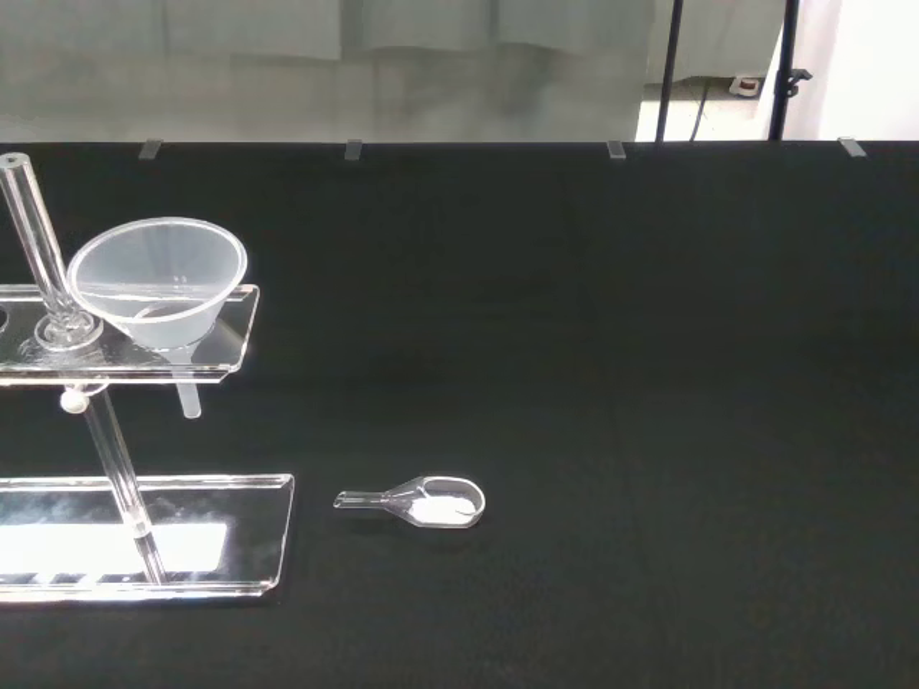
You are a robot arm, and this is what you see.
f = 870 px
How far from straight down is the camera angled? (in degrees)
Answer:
50°.
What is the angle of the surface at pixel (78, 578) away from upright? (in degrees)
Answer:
90°.
